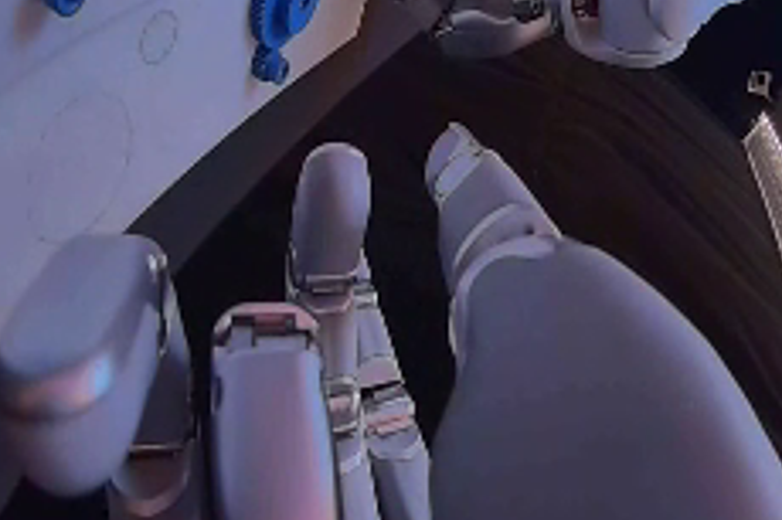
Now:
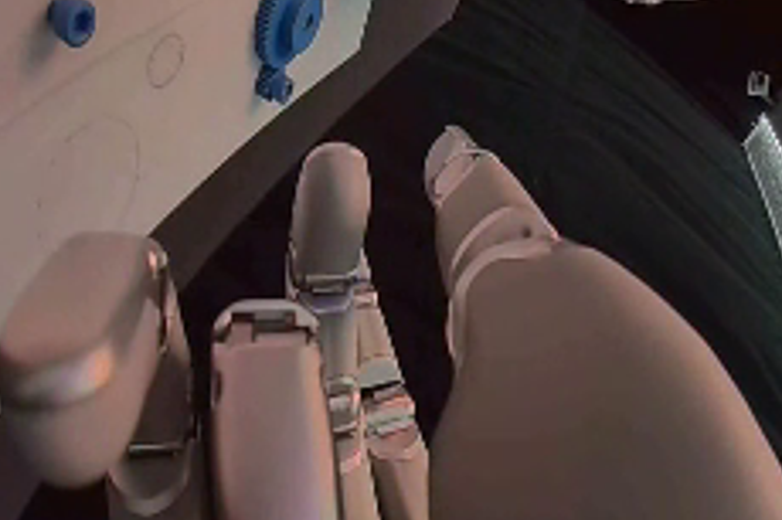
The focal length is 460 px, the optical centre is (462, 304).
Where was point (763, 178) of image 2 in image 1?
[762, 177]
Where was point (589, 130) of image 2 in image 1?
[589, 125]
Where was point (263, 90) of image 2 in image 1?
[258, 70]
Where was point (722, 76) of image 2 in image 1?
[722, 73]
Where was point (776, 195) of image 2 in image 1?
[776, 195]
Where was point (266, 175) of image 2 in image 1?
[263, 157]
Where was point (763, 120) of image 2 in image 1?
[763, 118]
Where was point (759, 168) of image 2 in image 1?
[759, 166]
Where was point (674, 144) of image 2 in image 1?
[674, 141]
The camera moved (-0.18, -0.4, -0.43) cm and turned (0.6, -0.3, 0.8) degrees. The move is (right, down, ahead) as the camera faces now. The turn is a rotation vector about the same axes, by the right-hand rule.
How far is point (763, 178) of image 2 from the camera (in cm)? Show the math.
Same point in image 1: (762, 177)
Lens distortion: too large to triangulate
Estimated depth ≈ 228.1 cm
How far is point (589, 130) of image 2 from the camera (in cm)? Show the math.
Same point in image 1: (589, 125)
Lens distortion: too large to triangulate
Estimated depth ≈ 161.9 cm
